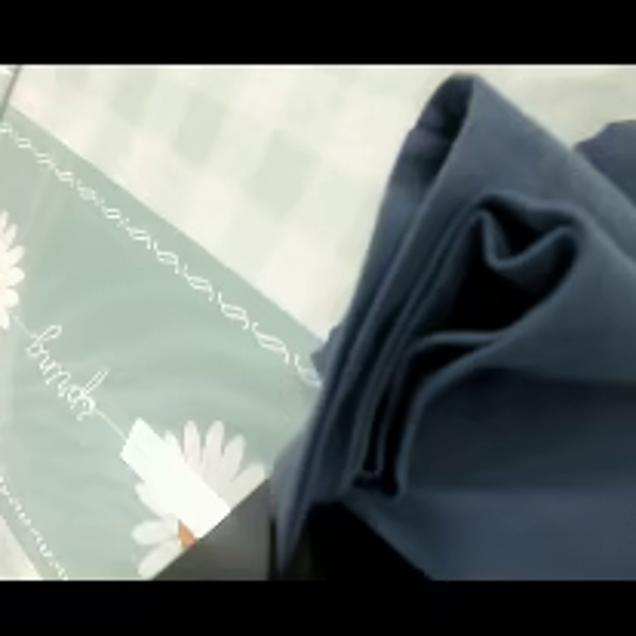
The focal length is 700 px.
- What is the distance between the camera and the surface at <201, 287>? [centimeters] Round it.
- The camera is 43 centimeters from the surface at <201, 287>.
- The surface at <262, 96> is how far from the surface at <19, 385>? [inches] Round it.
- Approximately 12 inches.
